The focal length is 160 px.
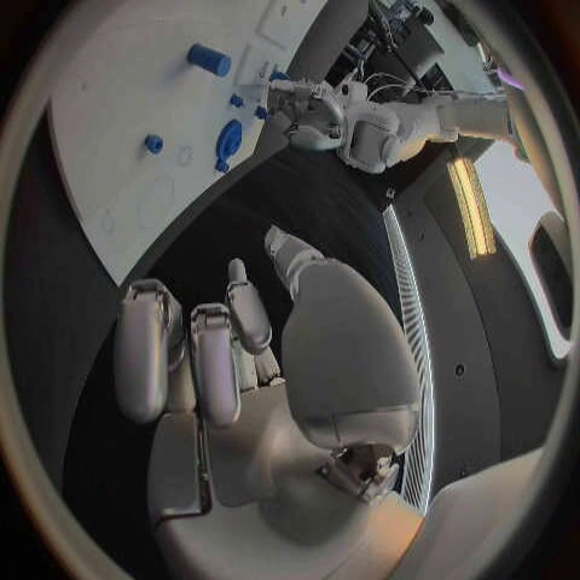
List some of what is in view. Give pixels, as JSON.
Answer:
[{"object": "board", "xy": [120, 181]}]

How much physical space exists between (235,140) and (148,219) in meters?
0.17

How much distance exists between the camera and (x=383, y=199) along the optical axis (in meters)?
2.14

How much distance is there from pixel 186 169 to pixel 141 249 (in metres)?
0.11

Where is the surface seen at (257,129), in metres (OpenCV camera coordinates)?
(-0.064, -0.297, 0.303)

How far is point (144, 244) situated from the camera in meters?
0.17

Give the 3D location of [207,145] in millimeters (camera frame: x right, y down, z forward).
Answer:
(-118, -174, 191)

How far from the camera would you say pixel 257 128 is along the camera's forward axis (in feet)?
0.99

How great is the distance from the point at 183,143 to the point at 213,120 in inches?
2.19

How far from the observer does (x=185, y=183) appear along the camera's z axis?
197 mm

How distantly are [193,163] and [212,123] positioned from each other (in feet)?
0.17

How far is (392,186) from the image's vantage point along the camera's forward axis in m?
2.05

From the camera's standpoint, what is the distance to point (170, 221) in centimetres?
21.3

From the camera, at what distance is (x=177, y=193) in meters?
0.19

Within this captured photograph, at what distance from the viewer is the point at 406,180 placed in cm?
196.8
